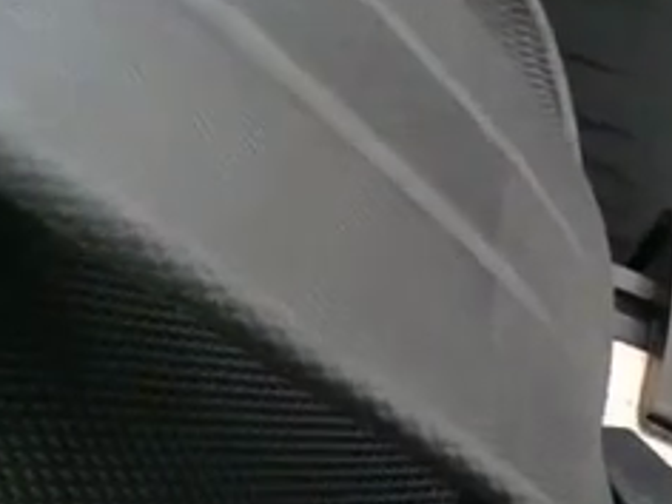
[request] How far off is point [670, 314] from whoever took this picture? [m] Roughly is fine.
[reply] 0.18 metres
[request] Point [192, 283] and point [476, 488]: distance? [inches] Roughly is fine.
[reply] 1 inch
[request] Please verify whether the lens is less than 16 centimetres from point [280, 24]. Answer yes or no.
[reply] yes
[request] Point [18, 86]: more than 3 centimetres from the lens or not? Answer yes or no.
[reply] yes
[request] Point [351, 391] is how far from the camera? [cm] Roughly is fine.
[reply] 7 centimetres
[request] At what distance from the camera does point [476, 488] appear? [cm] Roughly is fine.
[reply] 8 centimetres
